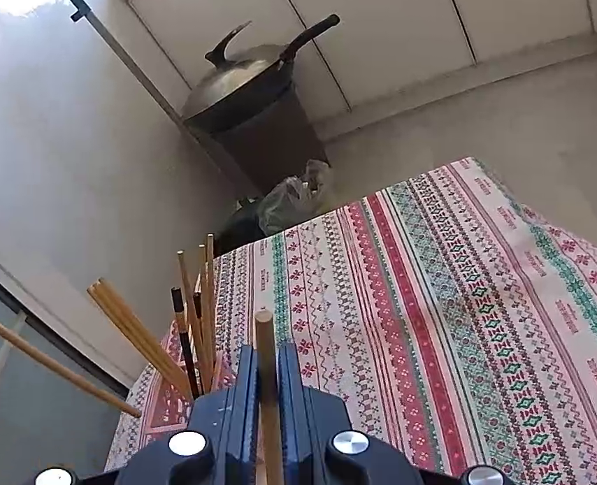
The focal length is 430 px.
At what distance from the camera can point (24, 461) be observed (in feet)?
1.304

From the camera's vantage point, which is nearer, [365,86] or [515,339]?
[515,339]

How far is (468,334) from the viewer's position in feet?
1.256

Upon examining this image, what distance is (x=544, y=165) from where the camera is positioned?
32.82 inches

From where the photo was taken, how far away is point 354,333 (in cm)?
44.3

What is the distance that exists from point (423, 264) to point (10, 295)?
1.662 ft

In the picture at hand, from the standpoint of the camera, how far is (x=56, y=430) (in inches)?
18.26

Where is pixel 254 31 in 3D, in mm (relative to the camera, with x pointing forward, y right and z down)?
(1087, -113, -583)

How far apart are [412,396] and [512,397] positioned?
9.4 centimetres

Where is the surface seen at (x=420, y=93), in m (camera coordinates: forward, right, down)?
(1.184, 0.363, -0.437)

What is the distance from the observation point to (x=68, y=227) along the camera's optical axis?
70.5 cm

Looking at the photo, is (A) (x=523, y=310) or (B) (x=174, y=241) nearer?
(A) (x=523, y=310)

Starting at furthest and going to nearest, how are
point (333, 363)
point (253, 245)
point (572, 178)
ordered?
point (572, 178), point (253, 245), point (333, 363)

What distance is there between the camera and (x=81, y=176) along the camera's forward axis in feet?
2.513

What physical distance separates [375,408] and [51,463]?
1.359 ft

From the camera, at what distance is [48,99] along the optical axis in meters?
0.722

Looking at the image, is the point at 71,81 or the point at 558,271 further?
the point at 71,81

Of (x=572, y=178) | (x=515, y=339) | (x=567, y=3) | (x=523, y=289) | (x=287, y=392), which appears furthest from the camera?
(x=567, y=3)

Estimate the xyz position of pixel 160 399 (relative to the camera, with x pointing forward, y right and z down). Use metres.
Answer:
(0.517, -0.179, 0.205)

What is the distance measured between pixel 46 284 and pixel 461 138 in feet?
3.242

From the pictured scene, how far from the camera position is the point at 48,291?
517mm

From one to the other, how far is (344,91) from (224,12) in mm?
413

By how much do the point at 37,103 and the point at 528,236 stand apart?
0.841 meters
